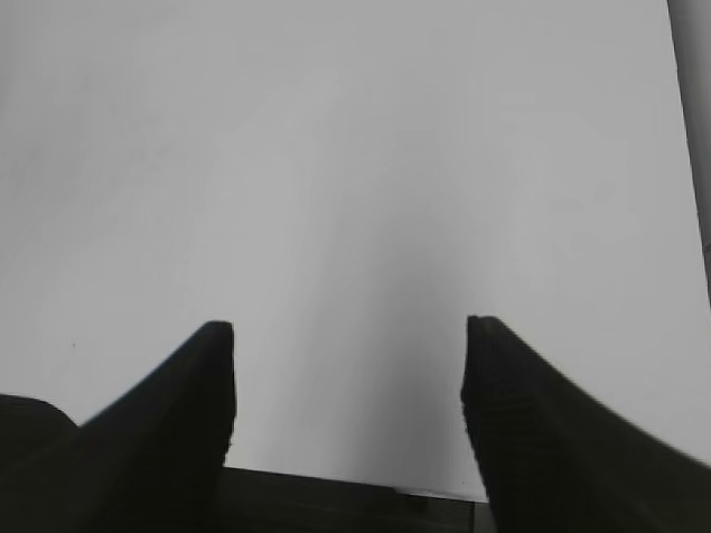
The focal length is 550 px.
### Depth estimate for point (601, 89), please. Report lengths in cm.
46.0cm

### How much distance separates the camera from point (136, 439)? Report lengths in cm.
7.6cm

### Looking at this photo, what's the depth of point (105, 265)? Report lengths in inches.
14.8in

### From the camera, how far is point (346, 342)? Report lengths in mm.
373mm

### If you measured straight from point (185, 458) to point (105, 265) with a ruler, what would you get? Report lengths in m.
0.322m

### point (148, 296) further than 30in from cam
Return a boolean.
false

